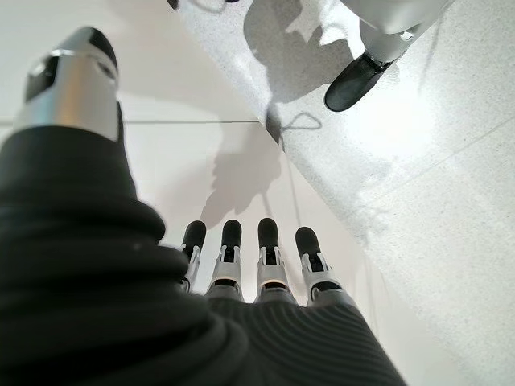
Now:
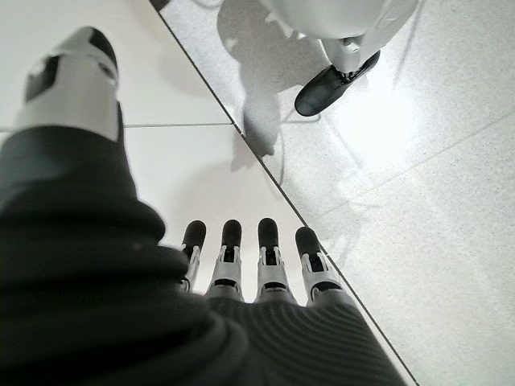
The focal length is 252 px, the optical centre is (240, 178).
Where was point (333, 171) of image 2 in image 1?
[366, 164]
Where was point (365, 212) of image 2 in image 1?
[403, 205]
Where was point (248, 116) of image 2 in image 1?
[272, 113]
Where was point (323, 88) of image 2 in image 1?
[356, 80]
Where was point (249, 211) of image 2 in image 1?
[292, 207]
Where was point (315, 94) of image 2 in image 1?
[347, 87]
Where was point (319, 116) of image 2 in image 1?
[349, 109]
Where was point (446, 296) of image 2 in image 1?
[494, 289]
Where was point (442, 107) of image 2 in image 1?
[480, 90]
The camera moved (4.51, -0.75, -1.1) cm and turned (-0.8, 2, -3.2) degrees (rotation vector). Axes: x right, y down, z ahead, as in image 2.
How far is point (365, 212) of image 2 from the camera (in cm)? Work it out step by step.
Same point in image 1: (403, 205)
Lens distortion: too large to triangulate
Depth by eye ≈ 60.0 cm
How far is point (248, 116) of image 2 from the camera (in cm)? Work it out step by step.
Same point in image 1: (272, 113)
Lens distortion: small
With the camera's turn undone = (272, 113) rotated by (0.8, -2, 3.2) degrees = (267, 111)
Shift in x = 267 - 248 = 19 px
Pixels from centre = 267 - 240 = 27 px
Depth = (focal length * move right - pixels from centre * move ahead) / shift = (252 * 4.51 - 27 * (-1.1)) / 19 = (1136.52 - (-29.7)) / 19 = 1166.22 / 19 = 61.4 cm
